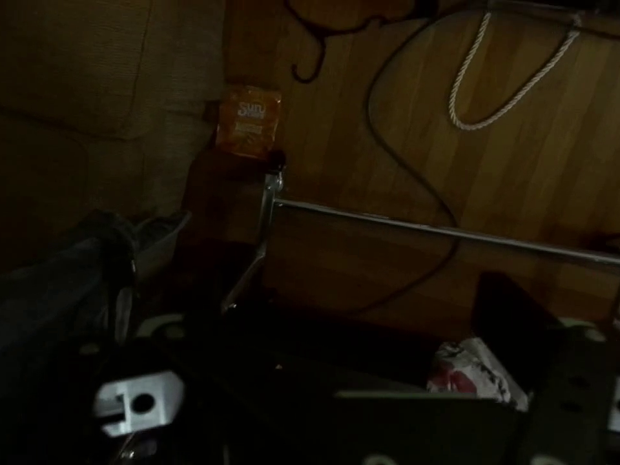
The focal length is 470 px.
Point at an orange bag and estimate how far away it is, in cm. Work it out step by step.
Position in the image: (249, 123)
Endpoints: (241, 156), (254, 86)
Size in the image = √((254 - 241)² + (156 - 86)²) = 71 px
Actual size ≈ 14.8 cm
Distance from the camera = focal length · actual size / size in the image = 470 · 14.8 / 71 = 98.0 cm
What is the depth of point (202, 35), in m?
0.842
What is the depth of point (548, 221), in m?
0.956
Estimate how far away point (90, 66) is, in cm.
60.4
